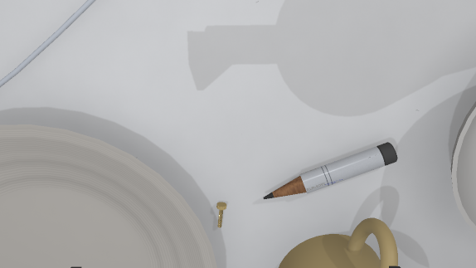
the marker at (338, 171) camera depth: 0.267m
the spot at (248, 210) compared to the spot at (388, 10), nearer: the spot at (388, 10)
depth at the spot at (55, 174): 0.268m
distance from the marker at (338, 171) to the bolt at (221, 208): 0.086m
the spot at (345, 229) vs the spot at (378, 237) closest: the spot at (378, 237)
depth of the spot at (5, 108): 0.260m
Euclidean distance the spot at (360, 93) to the spot at (5, 108): 0.236m
measured depth of the bolt at (221, 208): 0.281m
